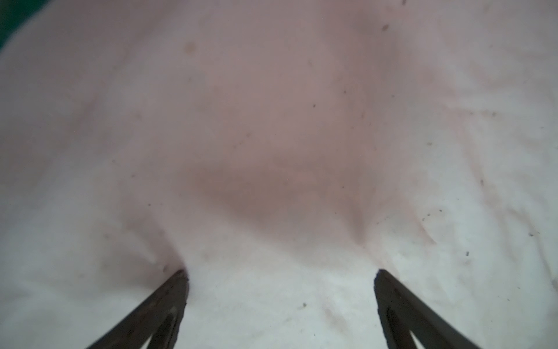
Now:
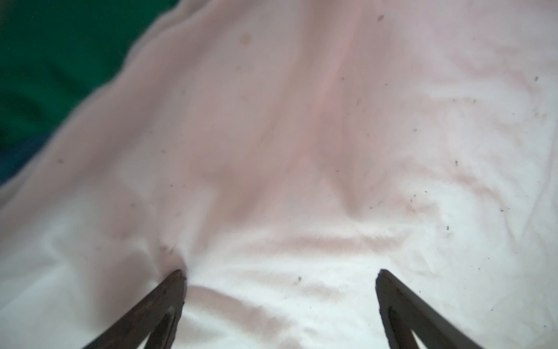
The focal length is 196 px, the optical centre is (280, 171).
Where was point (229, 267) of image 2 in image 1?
hidden
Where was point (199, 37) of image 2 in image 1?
[81, 88]
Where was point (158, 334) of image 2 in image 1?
on the gripper
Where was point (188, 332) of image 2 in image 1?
out of view
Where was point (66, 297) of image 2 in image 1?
out of view
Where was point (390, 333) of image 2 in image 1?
on the gripper
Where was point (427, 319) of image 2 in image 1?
on the gripper
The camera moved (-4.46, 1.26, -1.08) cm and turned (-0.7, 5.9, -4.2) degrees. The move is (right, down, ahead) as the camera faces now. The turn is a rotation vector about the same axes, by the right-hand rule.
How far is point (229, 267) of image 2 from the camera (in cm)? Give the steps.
Same point in image 1: hidden, so can't triangulate
Depth by eye ≈ 10.6 cm
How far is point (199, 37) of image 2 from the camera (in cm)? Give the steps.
Same point in image 1: (81, 88)
Lens distortion: small, but non-square pixels can throw off triangulation
Depth by eye ≈ 7.2 cm
